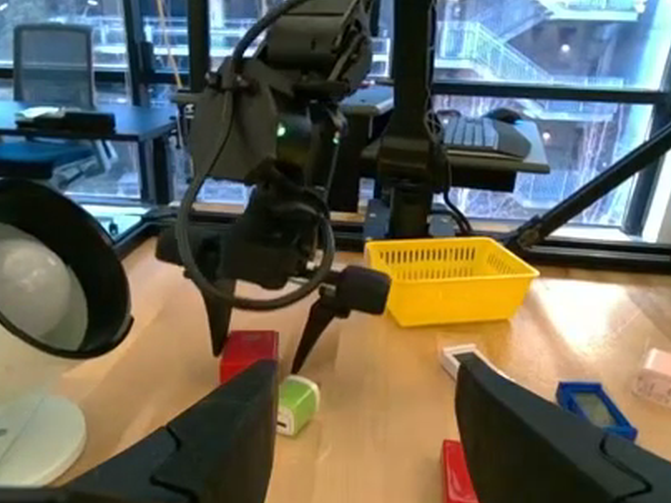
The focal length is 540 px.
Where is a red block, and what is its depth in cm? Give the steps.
Position in the image: (253, 342)
Edges: (221, 356), (278, 356)
Size in pixels = 278 − 221 = 57 px
Physical size ≈ 4.5 cm
Depth = focal length × physical size ÷ size in pixels = 540 × 4.5 ÷ 57 = 42.6 cm
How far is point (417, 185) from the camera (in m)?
0.686
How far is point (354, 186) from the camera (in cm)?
109.8
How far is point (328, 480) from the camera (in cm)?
35.2
